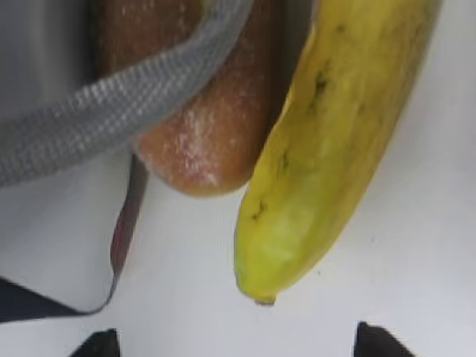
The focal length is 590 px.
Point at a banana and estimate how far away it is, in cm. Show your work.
Position in the image: (333, 138)
Edge pixels: (280, 117), (384, 153)
Apparent size = sqrt((384 - 280)^2 + (153 - 117)^2) = 110 px
Physical size: about 3.7 cm
Distance from the camera = focal length * physical size / apparent size = 590 * 3.7 / 110 = 19.8 cm
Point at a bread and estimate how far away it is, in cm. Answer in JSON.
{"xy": [196, 114], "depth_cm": 19.6}
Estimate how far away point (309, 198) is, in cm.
19.5
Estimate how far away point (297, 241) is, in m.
0.20
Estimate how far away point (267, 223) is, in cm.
20.4
